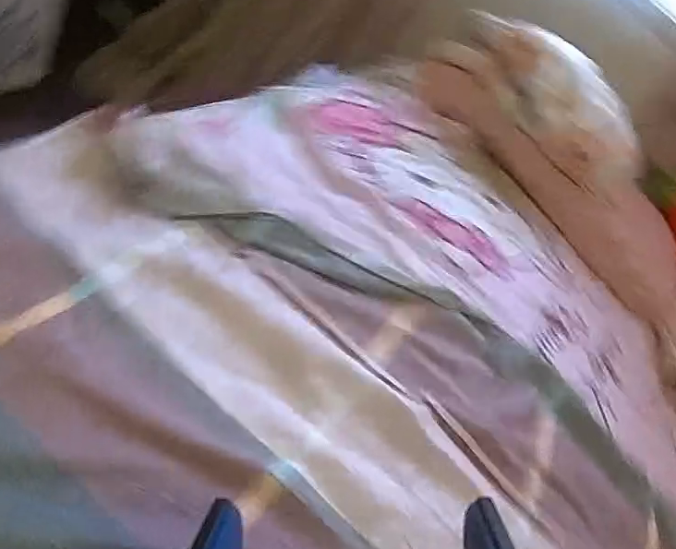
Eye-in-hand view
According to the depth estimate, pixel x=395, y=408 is 497 mm from the camera.
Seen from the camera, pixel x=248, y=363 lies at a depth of 451 mm.
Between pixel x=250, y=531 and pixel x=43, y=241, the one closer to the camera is pixel x=250, y=531.
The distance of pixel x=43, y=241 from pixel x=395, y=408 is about 341 mm.
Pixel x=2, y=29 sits 1014 mm from the camera.
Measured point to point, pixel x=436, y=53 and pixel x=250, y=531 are 1002 mm apart.
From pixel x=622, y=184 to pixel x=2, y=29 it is 1338 mm.
